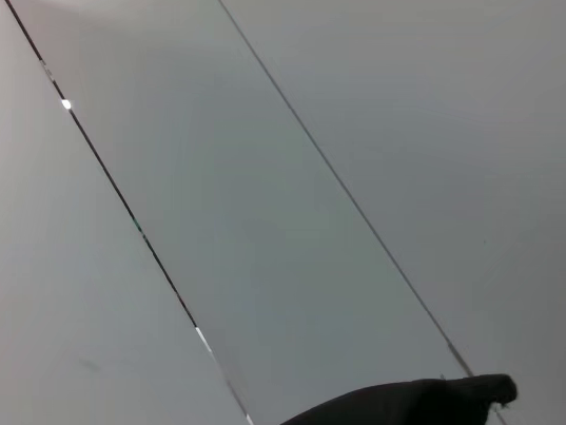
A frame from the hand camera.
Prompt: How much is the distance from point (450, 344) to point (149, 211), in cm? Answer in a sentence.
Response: The direct distance between point (450, 344) and point (149, 211) works out to 46.7 centimetres.

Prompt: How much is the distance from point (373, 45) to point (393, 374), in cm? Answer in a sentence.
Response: The direct distance between point (373, 45) and point (393, 374) works out to 33.2 centimetres.

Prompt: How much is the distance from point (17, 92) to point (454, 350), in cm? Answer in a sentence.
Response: The direct distance between point (17, 92) and point (454, 350) works out to 70.9 centimetres.

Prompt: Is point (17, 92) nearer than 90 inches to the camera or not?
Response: Yes.

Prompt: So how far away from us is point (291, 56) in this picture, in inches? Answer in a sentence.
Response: The z-distance from the camera to point (291, 56) is 25.7 inches.

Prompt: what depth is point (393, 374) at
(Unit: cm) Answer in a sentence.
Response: The camera is separated from point (393, 374) by 66.4 centimetres.

